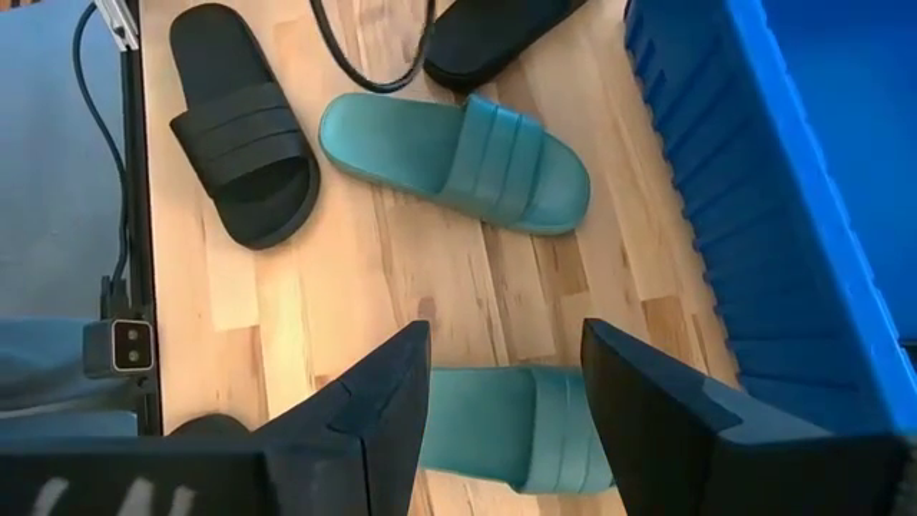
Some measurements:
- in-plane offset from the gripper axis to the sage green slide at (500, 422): right: 18 millimeters; down: 209 millimeters
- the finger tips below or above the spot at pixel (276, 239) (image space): below
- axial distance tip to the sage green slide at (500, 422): 222 millimeters
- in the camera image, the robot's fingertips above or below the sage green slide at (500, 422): above
